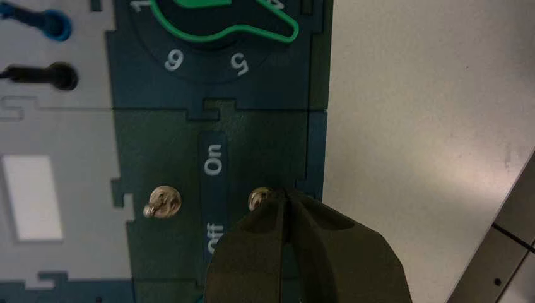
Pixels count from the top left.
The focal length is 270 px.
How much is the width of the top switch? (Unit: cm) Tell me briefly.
The real width of the top switch is roughly 1.7 cm.
